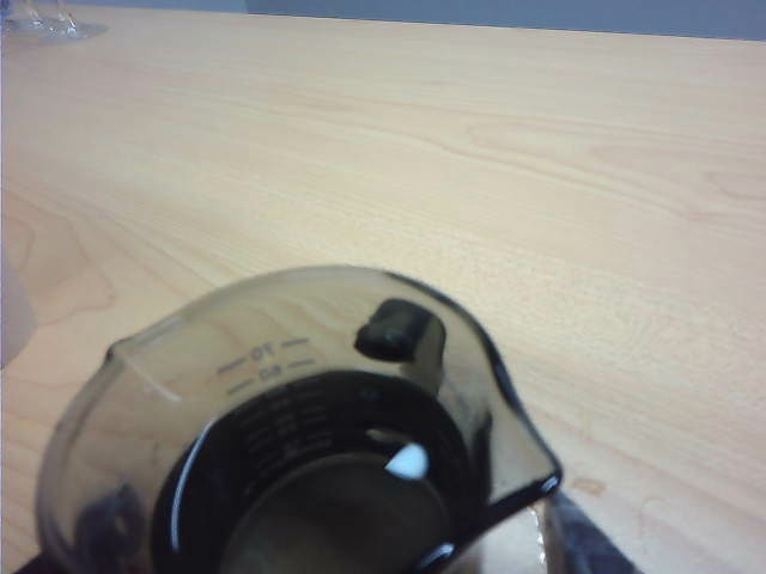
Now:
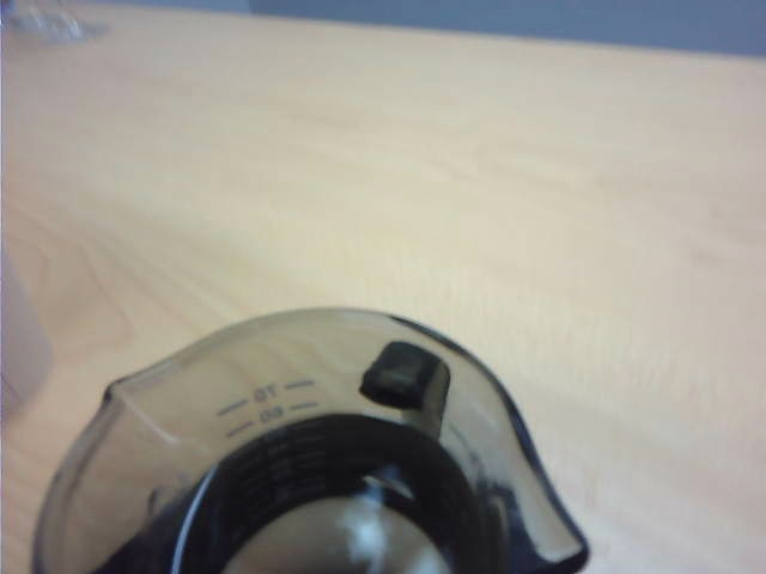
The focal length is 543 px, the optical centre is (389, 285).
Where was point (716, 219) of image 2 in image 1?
[711, 179]
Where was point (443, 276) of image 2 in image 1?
[434, 239]
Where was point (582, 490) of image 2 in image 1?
[574, 433]
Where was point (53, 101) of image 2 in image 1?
[47, 92]
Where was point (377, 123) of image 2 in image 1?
[370, 103]
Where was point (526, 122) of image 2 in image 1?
[519, 98]
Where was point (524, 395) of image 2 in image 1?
[516, 345]
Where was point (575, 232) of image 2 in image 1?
[568, 195]
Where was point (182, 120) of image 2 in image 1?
[175, 105]
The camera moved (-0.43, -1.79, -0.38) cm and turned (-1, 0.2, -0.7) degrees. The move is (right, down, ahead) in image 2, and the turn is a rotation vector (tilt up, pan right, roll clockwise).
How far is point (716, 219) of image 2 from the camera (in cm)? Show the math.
In image 1: (711, 179)
Lens distortion: small
Without the rotation = (711, 179) rotated by (1, -0.2, 0.7) degrees = (711, 173)
Disparity in y = 173 − 219 = -46 px
Pixels from centre = 173 − 285 = -112 px
Depth = (focal length × move down − pixels from centre × move ahead) / disparity = (543 × (-1.79) − (-112) × (-0.38)) / (-46) = (-971.97 − 42.56) / (-46) = -1014.53 / (-46) = 22.1 cm
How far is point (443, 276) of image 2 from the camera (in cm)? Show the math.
In image 1: (434, 239)
Lens distortion: small
Without the rotation = (434, 239) rotated by (1, -0.2, 0.7) degrees = (433, 230)
Disparity in y = 230 − 276 = -46 px
Pixels from centre = 230 − 285 = -55 px
Depth = (focal length × move down − pixels from centre × move ahead) / disparity = (543 × (-1.79) − (-55) × (-0.38)) / (-46) = (-971.97 − 20.9) / (-46) = -992.87 / (-46) = 21.6 cm
